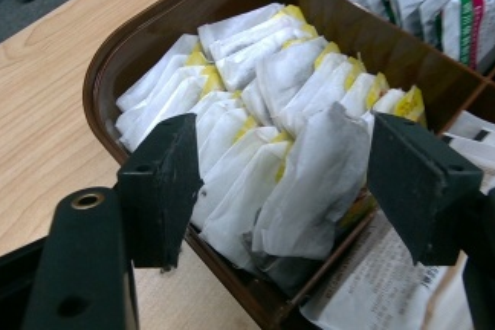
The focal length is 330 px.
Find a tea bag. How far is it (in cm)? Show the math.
Location: (309, 202)
Endpoints: (283, 256), (349, 118)
Span in the image = √((349 - 283)² + (256 - 118)²) = 153 px
Physical span ≈ 5.3 cm
Distance from the camera = focal length · physical span / span in the image = 330 · 5.3 / 153 = 11.4 cm
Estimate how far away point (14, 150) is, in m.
0.194
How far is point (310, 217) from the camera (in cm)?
11.9
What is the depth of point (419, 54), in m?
0.147
